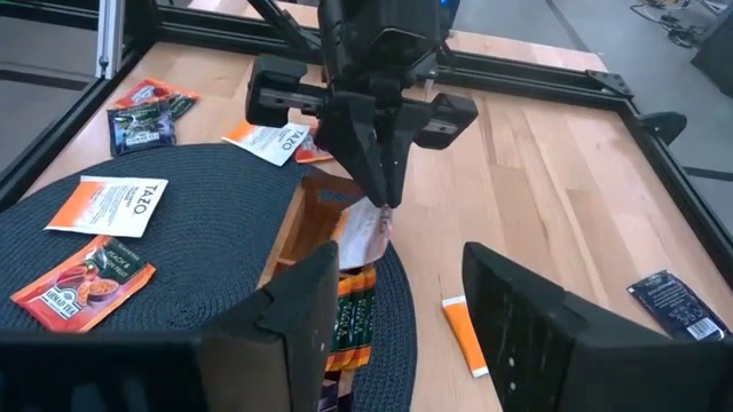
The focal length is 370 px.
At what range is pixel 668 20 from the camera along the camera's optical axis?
3358 millimetres

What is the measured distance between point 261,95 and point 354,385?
22.0 cm

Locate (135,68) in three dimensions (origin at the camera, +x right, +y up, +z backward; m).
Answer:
(-0.309, 0.181, -0.491)

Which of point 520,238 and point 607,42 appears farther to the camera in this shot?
point 607,42

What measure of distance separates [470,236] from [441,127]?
125mm

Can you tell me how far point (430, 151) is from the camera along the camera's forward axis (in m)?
0.464

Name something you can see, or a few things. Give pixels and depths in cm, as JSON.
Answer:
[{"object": "orange sachet", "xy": [460, 333], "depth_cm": 31.5}, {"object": "pale white sachet", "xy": [365, 234], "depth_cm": 25.7}, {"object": "brown wooden tray", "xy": [300, 224], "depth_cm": 33.7}, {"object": "white-and-orange sachet", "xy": [109, 205], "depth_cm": 33.8}, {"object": "dark woven mat", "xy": [206, 229], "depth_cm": 34.5}]

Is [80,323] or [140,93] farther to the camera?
[140,93]

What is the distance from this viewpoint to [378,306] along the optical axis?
0.321 meters

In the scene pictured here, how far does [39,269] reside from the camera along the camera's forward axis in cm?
29.8

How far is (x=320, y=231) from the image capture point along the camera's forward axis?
34.6 centimetres

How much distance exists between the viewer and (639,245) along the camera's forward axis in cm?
41.1

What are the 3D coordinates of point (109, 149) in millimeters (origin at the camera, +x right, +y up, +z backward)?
(-276, 58, -393)

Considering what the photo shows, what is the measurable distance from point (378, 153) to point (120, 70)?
416 mm

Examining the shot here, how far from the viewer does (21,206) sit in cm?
33.1

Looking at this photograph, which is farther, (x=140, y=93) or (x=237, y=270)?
(x=140, y=93)

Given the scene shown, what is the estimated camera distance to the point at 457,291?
13.52 inches

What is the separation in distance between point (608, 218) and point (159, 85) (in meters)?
0.572
